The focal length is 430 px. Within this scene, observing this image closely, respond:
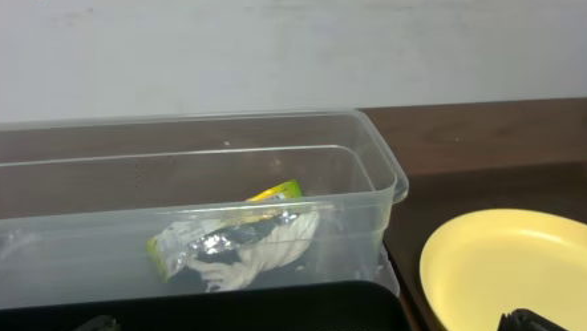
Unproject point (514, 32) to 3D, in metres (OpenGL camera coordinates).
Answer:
(0.311, 0.187, -0.600)

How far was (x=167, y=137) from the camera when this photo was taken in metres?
0.348

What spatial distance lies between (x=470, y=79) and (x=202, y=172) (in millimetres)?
445

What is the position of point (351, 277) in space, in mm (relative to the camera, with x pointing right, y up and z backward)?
(39, -76, -289)

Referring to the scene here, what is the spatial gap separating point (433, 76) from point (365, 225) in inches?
16.49

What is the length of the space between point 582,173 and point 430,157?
0.158 meters

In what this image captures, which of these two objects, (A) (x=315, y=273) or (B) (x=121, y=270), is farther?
(A) (x=315, y=273)

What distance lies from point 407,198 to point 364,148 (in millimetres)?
116

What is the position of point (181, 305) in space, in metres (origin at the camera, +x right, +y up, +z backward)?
(-0.067, -0.083, -0.256)

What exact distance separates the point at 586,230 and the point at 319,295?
0.239 metres

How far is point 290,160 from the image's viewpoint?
36.7 centimetres

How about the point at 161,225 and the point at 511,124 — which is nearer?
the point at 161,225

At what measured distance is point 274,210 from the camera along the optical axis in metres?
0.243

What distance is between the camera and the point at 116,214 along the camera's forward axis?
23.2 cm

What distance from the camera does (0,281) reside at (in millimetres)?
247

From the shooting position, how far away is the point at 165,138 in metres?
0.348

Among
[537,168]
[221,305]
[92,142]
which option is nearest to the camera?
[221,305]

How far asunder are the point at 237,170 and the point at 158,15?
0.892 ft

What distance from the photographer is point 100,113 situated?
0.576 meters

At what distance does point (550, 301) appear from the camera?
11.80 inches

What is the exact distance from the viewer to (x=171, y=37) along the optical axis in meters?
0.544

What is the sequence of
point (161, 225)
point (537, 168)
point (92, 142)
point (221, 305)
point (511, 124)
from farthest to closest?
point (511, 124) > point (537, 168) > point (92, 142) > point (221, 305) > point (161, 225)

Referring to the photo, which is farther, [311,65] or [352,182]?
[311,65]
